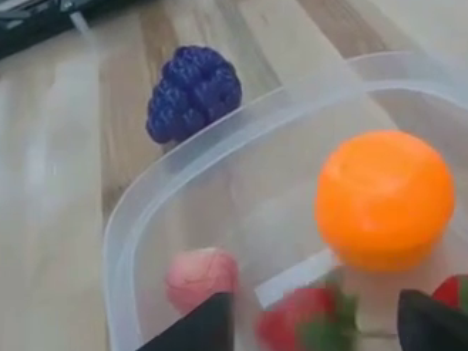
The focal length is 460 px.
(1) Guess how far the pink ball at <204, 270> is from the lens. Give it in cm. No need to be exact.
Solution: 19 centimetres
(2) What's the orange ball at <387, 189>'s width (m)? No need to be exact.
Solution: 0.05 metres
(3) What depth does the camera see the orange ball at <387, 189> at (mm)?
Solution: 163 millimetres
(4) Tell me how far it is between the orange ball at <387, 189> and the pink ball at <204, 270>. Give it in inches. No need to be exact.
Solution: 3 inches
